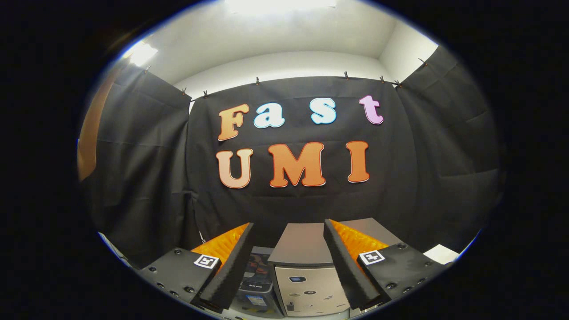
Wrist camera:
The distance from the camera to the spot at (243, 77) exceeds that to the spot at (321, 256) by 0.942m.
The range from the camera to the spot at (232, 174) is 1.023m.
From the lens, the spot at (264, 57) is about 1.303m away.
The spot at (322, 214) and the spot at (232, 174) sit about 0.735m from each other.
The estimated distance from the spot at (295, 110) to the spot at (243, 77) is 0.909m.
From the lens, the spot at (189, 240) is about 0.785m away.
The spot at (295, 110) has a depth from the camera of 1.014m.
